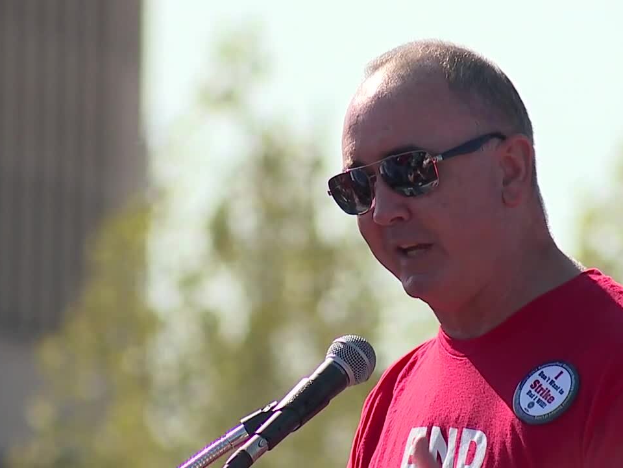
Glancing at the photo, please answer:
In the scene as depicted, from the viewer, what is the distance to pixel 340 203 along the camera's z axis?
3.46 meters

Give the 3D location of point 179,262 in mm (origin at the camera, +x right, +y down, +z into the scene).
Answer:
(-1531, 335, 16761)

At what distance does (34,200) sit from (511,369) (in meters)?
45.8

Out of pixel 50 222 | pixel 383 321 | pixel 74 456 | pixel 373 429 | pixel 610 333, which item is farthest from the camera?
pixel 50 222

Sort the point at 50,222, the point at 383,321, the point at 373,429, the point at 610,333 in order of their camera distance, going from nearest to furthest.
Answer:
the point at 610,333
the point at 373,429
the point at 383,321
the point at 50,222

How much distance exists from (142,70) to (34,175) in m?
5.76

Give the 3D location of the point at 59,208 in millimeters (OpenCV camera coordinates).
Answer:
(-8433, -836, 48424)

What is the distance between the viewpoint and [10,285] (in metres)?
47.4

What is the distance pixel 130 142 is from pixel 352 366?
4679 centimetres

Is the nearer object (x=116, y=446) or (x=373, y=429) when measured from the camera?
(x=373, y=429)

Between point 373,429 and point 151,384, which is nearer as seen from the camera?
point 373,429

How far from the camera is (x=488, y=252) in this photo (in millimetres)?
3228

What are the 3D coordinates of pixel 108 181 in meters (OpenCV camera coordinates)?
(-6.93, -1.80, 49.31)

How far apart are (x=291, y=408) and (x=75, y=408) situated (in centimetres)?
1687

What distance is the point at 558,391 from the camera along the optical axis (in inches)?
118

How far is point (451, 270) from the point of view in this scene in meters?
3.22

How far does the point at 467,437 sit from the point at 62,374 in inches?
662

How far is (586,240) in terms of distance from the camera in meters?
14.0

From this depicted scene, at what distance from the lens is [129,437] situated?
16739 mm

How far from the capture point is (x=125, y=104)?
49.5m

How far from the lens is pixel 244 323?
1615 cm

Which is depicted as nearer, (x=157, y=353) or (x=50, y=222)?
(x=157, y=353)

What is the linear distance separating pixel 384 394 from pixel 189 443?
12.8 m
